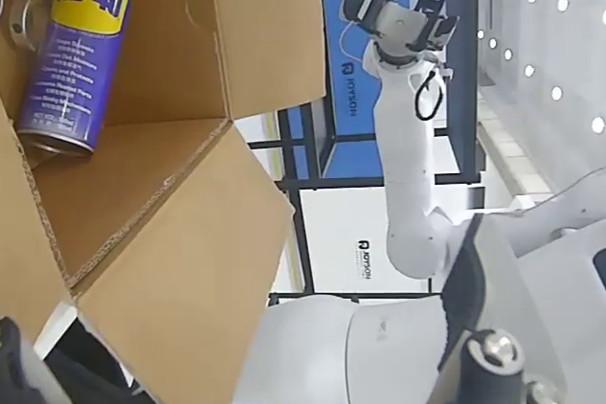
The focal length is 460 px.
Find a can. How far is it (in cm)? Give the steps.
Position in the image: (61, 114)
Opposite edges: (44, 36), (117, 58)
Span in the image = sqrt((117 - 44)**2 + (58 - 36)**2) = 76 px
Real span ~ 6.1 cm
Depth = focal length * real span / span in the image = 460 * 6.1 / 76 = 36.9 cm
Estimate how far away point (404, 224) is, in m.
0.731
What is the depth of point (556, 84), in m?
6.231
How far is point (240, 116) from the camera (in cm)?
49.4
